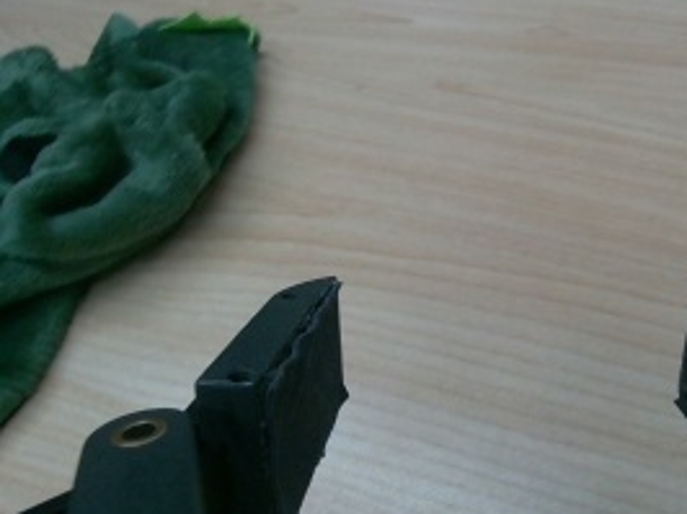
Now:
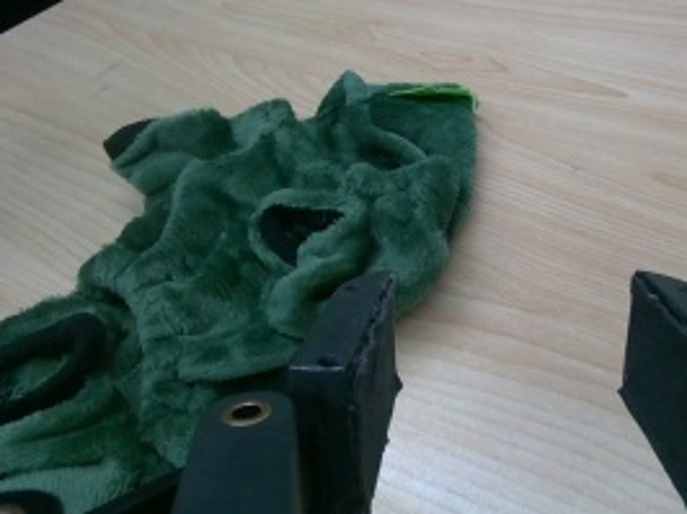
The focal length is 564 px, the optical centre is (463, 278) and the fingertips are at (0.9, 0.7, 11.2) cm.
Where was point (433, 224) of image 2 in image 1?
[183, 128]
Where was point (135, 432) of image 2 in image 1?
out of view
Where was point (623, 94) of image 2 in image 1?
[408, 20]
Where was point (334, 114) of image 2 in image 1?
[108, 63]
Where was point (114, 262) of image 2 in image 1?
out of view
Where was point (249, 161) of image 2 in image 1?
out of view
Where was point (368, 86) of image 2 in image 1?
[136, 25]
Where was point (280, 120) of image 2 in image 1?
[36, 66]
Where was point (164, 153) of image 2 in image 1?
out of view
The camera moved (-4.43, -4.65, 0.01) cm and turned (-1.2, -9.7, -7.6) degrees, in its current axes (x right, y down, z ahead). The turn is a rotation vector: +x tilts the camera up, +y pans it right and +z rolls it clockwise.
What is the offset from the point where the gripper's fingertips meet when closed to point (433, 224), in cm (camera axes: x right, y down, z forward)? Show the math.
In image 1: (183, 128)
Lens distortion: small
Without the rotation = (183, 128) rotated by (1.2, 9.7, 7.6) degrees = (313, 97)
Parallax in y = 97 - 224 = -127 px
Pixels from centre = 97 - 278 = -181 px
Depth = (focal length * move down - pixels from centre * move ahead) / parallax = (564 * (-4.65) - (-181) * 0.01) / (-127) = (-2622.6 - (-1.81)) / (-127) = -2620.79 / (-127) = 20.6 cm
Right of the camera = (x - centre x) * depth / focal length = (433 - 463) * 20.6 / 564 = -1.1 cm
Down from the camera = (y - centre y) * depth / focal length = (224 - 278) * 20.6 / 564 = -2.0 cm
From the fingertips = (right, down, depth) - fingertips = (-1.1, -2.0, 20.6) - (0.9, 0.7, 11.2) = (-2.0, -2.7, 9.4) cm
If I closed now, would that point be between the fingertips? no
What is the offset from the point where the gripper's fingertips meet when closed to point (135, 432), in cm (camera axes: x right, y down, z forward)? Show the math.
In image 1: out of view, so can't triangulate
Depth by eye: about 18.2 cm
Right of the camera = (x - centre x) * depth / focal length = (135 - 463) * 18.2 / 564 = -10.6 cm
Down from the camera = (y - centre y) * depth / focal length = (432 - 278) * 18.2 / 564 = 5.0 cm
From the fingertips = (right, down, depth) - fingertips = (-10.6, 5.0, 18.2) - (0.9, 0.7, 11.2) = (-11.5, 4.3, 7.0) cm
If I closed now, would that point be between the fingertips? no
